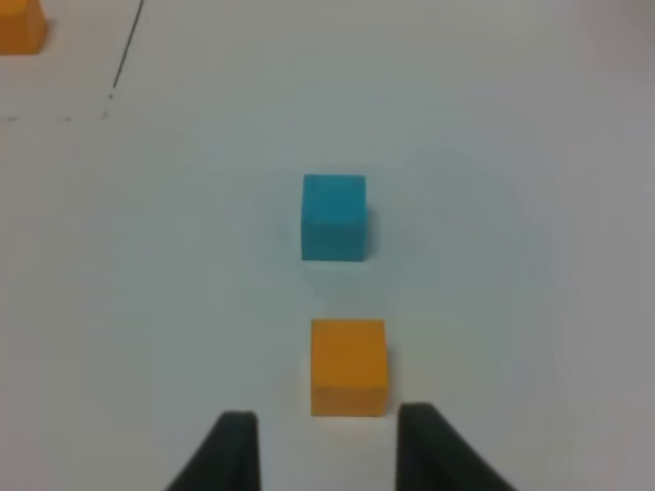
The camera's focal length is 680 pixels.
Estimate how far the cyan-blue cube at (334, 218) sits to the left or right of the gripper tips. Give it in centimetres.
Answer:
2.8 centimetres to the right, more or less.
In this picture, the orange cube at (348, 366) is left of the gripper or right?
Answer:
Right for the orange cube at (348, 366).
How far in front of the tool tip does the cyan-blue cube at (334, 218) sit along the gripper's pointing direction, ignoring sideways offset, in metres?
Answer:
Roughly 0.288 metres.
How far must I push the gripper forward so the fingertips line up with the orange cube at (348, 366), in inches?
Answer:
Around 8.0 inches forward.
